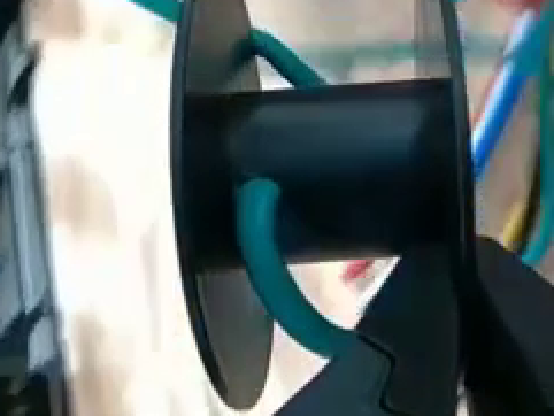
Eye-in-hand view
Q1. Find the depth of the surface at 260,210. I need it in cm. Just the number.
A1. 11

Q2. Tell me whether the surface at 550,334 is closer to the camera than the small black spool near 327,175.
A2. Yes.

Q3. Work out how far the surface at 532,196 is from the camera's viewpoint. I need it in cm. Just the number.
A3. 23

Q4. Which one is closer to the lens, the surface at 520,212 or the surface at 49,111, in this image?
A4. surface at 520,212

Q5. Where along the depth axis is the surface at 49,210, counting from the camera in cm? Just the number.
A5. 58

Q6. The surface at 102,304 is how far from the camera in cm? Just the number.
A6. 48

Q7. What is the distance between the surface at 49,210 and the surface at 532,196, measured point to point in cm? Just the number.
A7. 43

